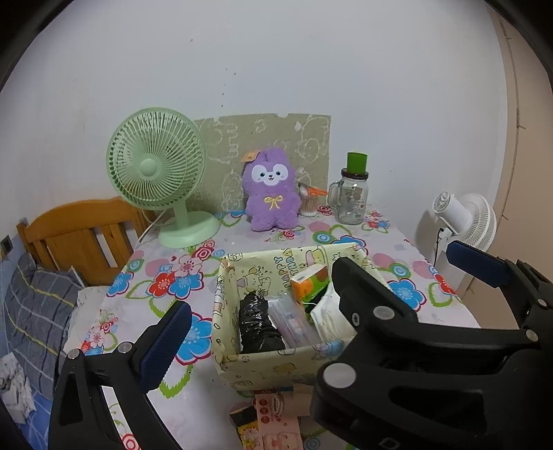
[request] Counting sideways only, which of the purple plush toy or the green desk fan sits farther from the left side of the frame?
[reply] the purple plush toy
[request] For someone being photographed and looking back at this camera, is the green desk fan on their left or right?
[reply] right
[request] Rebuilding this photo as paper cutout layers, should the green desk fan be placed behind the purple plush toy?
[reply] no
